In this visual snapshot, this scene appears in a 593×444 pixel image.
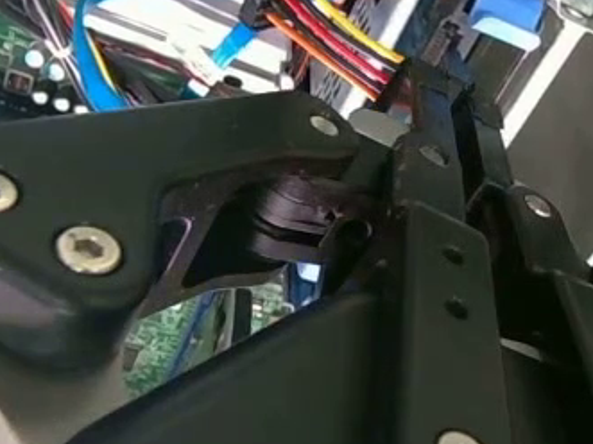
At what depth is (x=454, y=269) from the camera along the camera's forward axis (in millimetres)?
88

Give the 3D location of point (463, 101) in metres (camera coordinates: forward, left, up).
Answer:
(0.147, -0.035, 0.026)

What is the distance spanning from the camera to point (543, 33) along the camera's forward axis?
0.166 m

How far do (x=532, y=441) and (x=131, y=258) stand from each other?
0.155 ft

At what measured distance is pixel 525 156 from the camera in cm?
28.2

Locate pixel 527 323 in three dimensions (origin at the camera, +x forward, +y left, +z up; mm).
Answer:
(102, -34, -15)

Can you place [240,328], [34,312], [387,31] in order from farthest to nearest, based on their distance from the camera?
[240,328] > [387,31] > [34,312]

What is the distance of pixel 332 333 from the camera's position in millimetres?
81

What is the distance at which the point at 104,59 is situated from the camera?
0.861ft

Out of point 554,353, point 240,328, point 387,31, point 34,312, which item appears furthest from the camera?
point 240,328

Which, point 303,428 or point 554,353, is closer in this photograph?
point 303,428

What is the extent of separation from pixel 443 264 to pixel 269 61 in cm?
25.3

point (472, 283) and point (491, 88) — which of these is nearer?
point (472, 283)

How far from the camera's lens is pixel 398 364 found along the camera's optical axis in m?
0.072

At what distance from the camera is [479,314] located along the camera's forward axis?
0.269 feet

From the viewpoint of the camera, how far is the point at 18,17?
9.75 inches

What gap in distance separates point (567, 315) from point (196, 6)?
268mm

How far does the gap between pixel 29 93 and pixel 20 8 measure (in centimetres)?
8.2

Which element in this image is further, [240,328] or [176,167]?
[240,328]

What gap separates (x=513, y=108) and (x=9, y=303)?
13.9 cm

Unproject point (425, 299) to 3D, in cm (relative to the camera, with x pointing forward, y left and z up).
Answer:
(8.1, -1.5, -0.9)

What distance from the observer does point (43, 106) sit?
0.329 m
